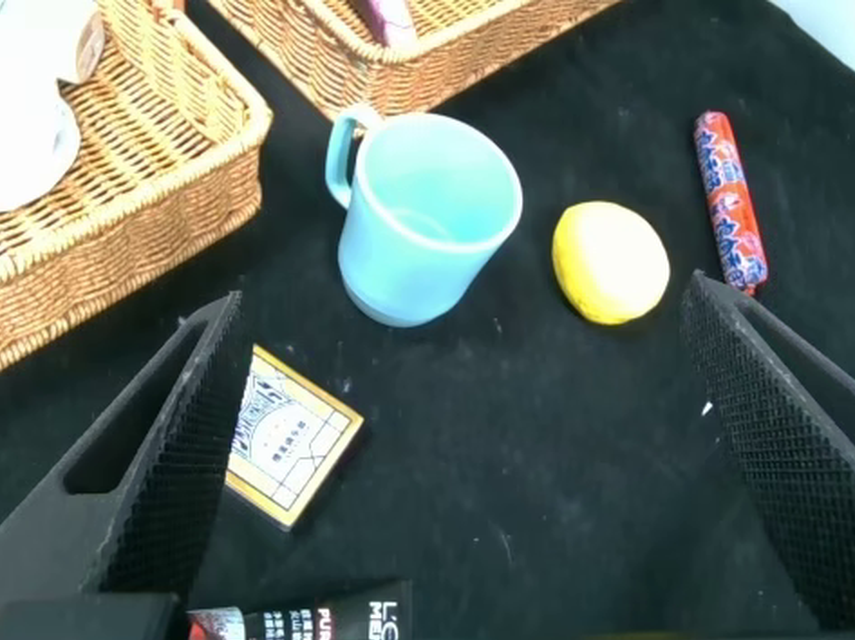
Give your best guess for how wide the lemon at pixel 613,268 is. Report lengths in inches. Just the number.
2.5

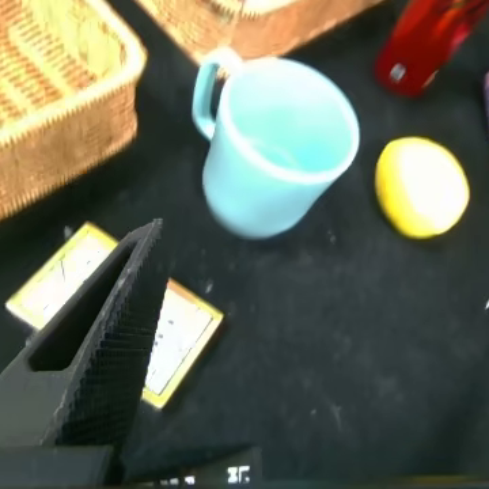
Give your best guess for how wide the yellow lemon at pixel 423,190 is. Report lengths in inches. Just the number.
2.6

